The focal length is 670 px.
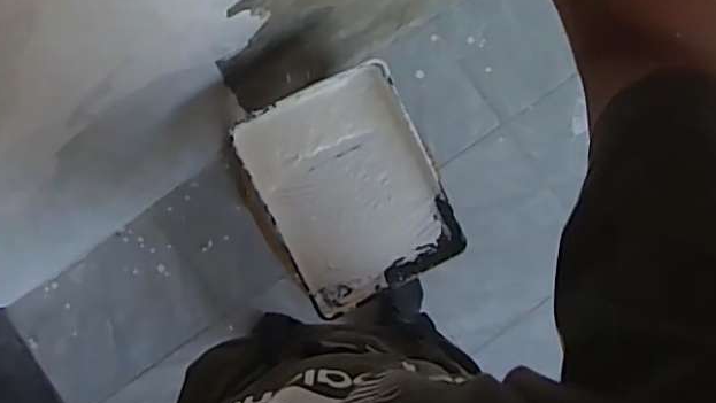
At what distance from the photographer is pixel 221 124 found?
50.34 inches

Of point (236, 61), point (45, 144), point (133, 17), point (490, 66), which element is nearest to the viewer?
point (133, 17)

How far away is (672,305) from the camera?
0.269 m

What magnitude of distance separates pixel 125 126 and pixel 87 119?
0.341 feet

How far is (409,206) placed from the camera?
3.655 ft

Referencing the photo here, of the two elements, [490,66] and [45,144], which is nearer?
[45,144]

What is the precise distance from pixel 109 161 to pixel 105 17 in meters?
0.427

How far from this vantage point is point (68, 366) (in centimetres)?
145.4

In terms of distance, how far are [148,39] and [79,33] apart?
5.05 inches

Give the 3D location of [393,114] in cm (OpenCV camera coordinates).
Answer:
(5.8, -14.2, 109.7)

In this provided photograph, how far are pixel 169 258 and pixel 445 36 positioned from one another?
2.686 feet

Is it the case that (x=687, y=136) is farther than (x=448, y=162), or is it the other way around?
(x=448, y=162)

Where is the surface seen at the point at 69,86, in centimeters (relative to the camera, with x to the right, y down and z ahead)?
(-34.6, -13.8, 80.8)

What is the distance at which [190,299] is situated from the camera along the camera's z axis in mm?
1508

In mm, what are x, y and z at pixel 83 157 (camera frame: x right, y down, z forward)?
(-417, -66, 1022)

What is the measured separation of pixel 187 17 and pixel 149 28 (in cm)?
5.8

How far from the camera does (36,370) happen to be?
4.802ft

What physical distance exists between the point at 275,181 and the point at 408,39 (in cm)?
66.1

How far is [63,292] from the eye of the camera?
1.486 m

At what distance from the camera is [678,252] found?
0.908 ft

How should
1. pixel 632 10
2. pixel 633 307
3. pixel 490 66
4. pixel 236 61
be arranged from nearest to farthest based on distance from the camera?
1. pixel 633 307
2. pixel 632 10
3. pixel 236 61
4. pixel 490 66

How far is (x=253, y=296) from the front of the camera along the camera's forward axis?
150.1 centimetres

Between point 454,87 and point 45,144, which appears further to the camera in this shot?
point 454,87
